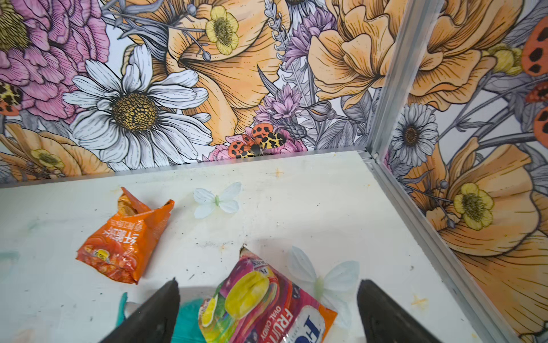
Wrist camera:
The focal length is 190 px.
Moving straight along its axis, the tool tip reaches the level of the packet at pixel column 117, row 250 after 15.1 centimeters.
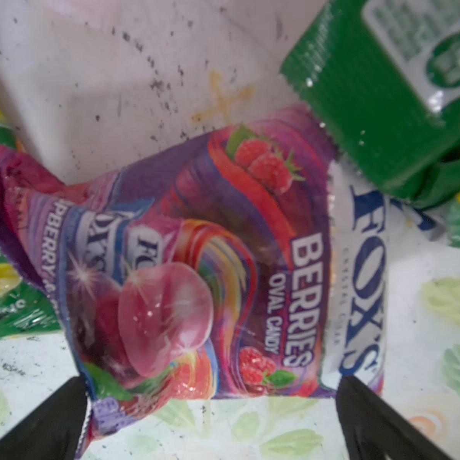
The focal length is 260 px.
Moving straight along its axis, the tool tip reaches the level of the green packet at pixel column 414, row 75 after 0.8 centimeters.
